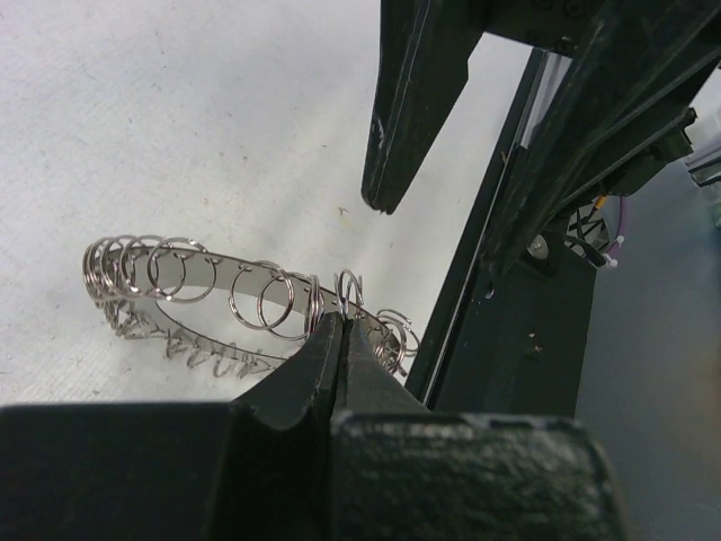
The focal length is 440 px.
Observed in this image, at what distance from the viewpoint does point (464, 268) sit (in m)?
0.40

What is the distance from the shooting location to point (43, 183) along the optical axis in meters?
0.27

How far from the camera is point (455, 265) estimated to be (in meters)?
0.40

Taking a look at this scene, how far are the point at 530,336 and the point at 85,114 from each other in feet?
1.29

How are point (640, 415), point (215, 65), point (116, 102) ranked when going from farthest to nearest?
point (640, 415), point (215, 65), point (116, 102)

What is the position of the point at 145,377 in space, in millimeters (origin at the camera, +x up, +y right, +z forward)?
(-60, -125, 258)

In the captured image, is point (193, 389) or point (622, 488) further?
point (622, 488)

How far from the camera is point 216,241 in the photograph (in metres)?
0.31

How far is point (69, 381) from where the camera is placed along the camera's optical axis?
0.24m

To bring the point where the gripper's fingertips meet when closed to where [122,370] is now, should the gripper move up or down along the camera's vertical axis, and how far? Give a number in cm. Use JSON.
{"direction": "down", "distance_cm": 3.8}

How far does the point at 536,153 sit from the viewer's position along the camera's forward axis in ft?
0.36

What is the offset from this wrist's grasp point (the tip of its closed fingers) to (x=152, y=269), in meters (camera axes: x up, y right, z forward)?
(0.019, -0.078, 0.028)

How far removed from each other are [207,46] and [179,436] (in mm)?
400

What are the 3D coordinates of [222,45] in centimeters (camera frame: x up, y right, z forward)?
(19.2, -11.3, 36.7)

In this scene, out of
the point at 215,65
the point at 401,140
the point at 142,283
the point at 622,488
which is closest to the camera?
the point at 401,140

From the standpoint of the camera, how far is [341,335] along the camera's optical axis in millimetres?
125

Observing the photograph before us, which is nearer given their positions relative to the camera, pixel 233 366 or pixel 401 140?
pixel 401 140

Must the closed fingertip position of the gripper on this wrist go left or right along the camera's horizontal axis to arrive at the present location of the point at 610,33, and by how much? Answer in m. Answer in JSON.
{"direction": "right", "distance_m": 0.058}

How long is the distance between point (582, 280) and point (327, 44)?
34.9 centimetres

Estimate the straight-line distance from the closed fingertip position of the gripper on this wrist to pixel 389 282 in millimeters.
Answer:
209

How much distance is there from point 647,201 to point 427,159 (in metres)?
0.35

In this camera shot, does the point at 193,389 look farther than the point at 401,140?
Yes

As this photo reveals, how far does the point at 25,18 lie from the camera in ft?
0.99

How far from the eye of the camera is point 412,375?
33.7 centimetres

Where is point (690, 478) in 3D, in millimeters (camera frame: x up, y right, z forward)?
(-197, 323, 427)

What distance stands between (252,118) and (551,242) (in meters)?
0.31

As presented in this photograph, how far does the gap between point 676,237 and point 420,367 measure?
45.3cm
